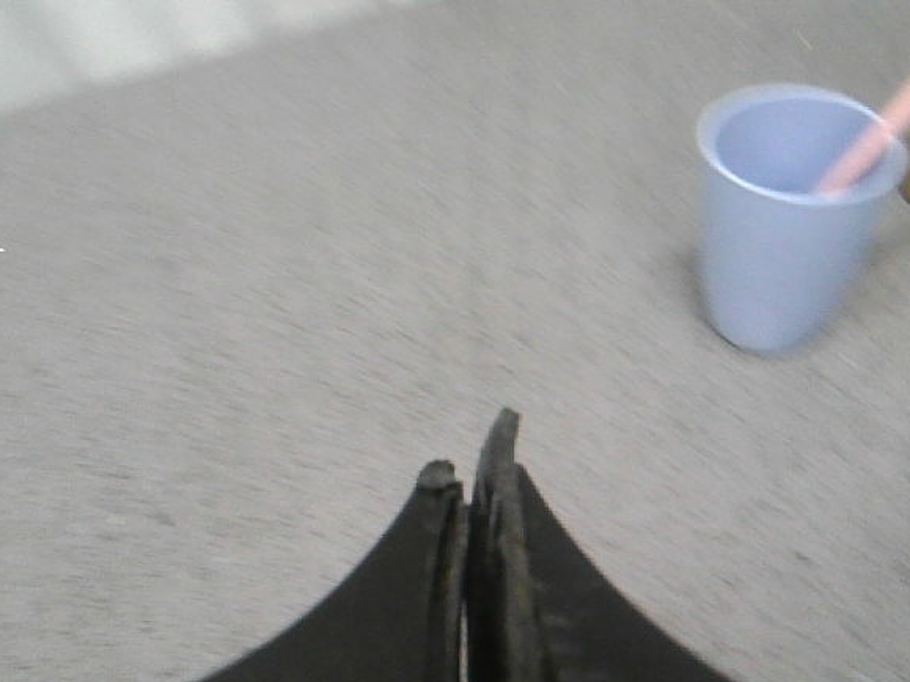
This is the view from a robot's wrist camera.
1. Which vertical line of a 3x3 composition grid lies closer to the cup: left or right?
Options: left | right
right
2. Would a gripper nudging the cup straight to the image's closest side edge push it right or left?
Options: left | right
right
